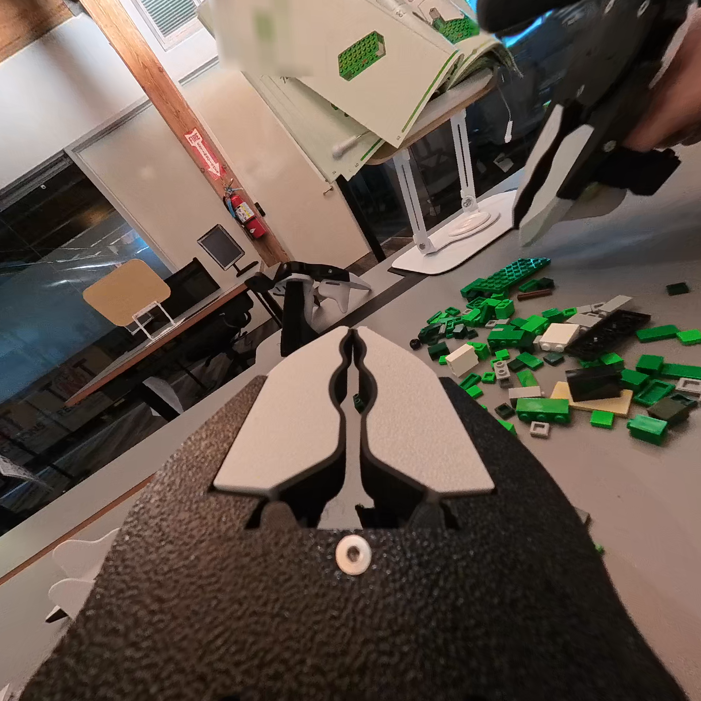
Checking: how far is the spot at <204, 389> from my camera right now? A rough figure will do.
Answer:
approximately 10 ft
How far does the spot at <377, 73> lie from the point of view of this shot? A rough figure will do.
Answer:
approximately 1 ft
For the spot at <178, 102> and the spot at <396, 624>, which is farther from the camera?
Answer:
the spot at <178, 102>
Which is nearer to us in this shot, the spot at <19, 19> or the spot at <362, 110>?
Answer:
the spot at <362, 110>
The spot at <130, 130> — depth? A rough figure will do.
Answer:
approximately 9 ft
